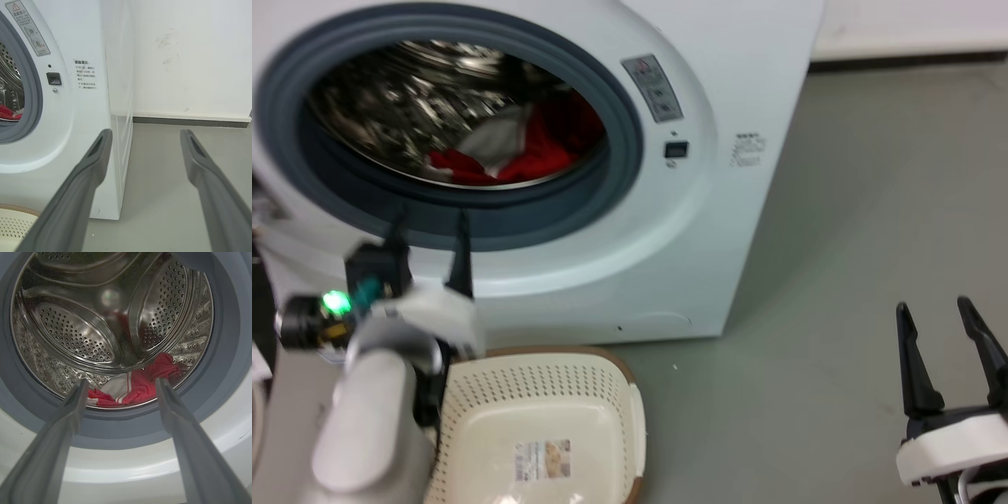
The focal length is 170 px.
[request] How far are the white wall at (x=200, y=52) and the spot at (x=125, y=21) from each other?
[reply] 49 cm
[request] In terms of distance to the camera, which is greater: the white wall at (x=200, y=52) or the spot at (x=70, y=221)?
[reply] the white wall at (x=200, y=52)
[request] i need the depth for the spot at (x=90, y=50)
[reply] 26 cm
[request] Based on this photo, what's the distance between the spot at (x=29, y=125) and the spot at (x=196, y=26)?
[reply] 74 cm
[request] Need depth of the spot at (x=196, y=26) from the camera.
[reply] 71 cm
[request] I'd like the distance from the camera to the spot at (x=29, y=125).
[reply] 39 cm
